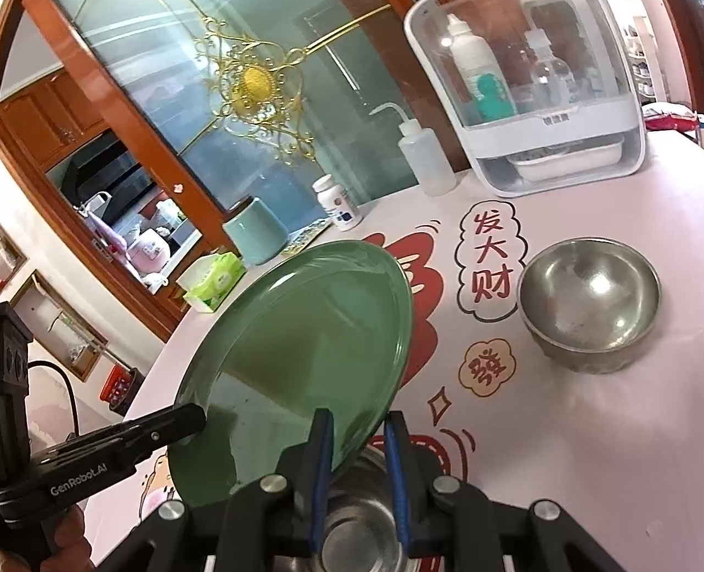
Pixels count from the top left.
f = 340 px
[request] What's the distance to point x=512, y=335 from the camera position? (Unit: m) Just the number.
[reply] 0.266
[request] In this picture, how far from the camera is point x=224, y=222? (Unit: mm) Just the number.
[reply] 691
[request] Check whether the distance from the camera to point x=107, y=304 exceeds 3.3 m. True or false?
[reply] False.
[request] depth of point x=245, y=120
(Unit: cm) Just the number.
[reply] 63.9
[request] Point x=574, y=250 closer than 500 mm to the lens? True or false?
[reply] True.
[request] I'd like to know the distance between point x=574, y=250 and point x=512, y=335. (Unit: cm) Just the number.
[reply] 9.3
